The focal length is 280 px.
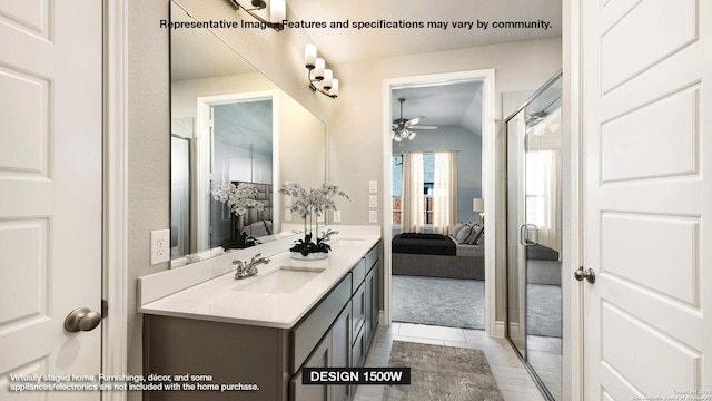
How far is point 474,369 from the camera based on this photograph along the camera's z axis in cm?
203

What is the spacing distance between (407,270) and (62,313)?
13.2 ft

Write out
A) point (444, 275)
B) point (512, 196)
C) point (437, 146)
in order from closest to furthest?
point (512, 196) < point (444, 275) < point (437, 146)

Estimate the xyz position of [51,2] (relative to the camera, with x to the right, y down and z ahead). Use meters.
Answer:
(-0.84, -0.54, 0.76)

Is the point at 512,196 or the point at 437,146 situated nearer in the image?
the point at 512,196

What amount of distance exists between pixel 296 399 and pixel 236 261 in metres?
0.73

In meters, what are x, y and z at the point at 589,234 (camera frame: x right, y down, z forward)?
(0.99, 0.14, 1.18)

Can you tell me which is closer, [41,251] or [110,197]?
[41,251]

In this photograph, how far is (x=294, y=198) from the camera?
2256mm

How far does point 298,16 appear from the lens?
2221 mm

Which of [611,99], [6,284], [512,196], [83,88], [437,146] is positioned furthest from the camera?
[437,146]

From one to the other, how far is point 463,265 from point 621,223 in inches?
133

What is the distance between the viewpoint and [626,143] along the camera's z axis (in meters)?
0.96

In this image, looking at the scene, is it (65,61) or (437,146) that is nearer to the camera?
(65,61)

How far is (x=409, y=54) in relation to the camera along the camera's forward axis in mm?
2770

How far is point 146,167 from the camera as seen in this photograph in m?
1.03

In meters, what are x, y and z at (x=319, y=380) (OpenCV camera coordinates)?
(-0.15, 0.74, 1.15)

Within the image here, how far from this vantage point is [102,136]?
89 cm

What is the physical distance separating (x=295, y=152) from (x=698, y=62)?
210 cm

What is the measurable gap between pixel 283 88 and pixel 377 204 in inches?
54.5

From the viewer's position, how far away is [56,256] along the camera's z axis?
2.54 ft

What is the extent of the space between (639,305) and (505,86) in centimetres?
222

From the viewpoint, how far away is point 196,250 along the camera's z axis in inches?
50.0
